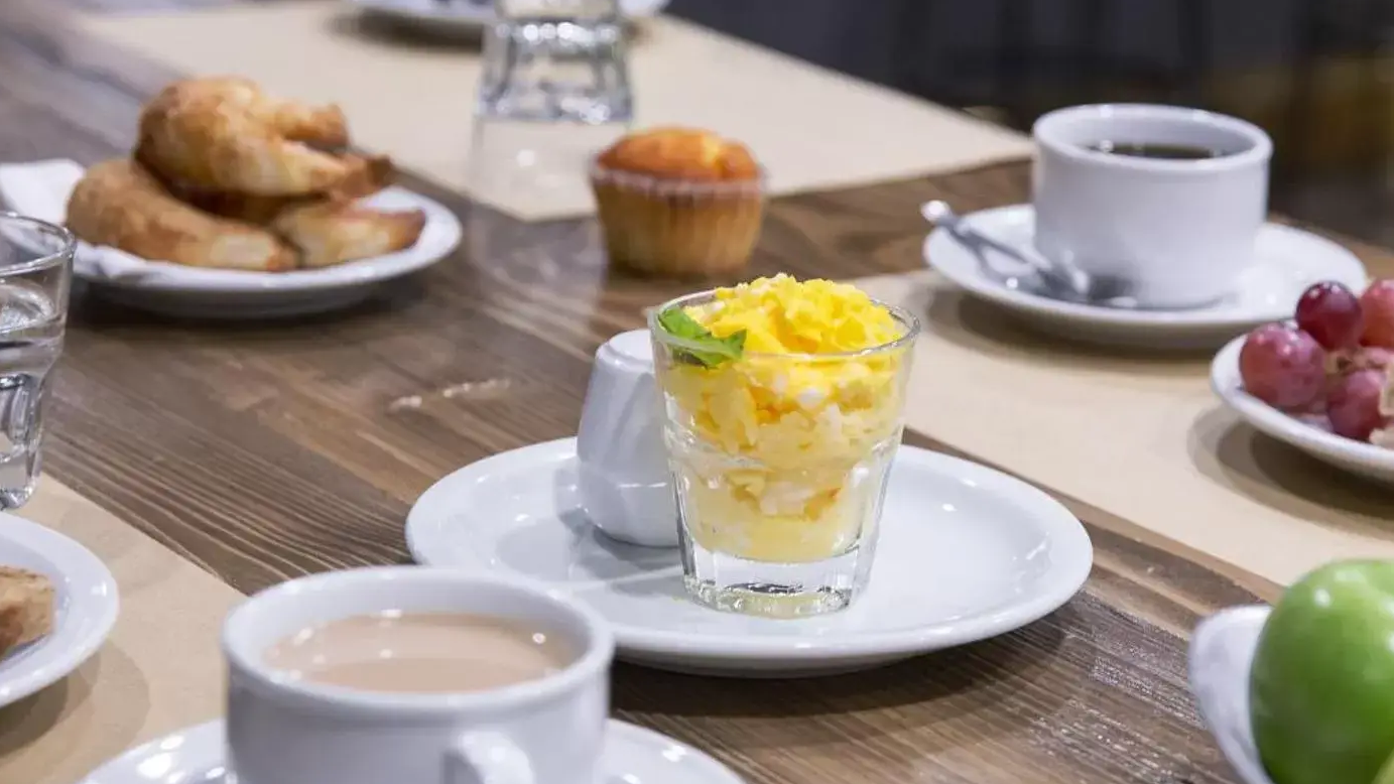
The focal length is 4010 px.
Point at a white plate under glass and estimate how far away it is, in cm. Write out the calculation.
Pixel: (906, 607)
Endpoints: (410, 544), (1086, 575)
Apparent span = sqrt((1086 - 410)^2 + (575 - 544)^2) = 677 px
Actual span ≈ 20.2 cm
Depth = focal length * actual span / apparent span = 4010 * 20.2 / 677 = 119.6 cm
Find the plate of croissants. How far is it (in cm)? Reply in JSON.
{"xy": [237, 207], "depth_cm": 145.8}
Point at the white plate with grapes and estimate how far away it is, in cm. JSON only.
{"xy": [1346, 392], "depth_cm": 132.2}
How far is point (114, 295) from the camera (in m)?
1.457
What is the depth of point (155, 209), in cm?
144.3
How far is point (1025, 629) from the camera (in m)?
1.188
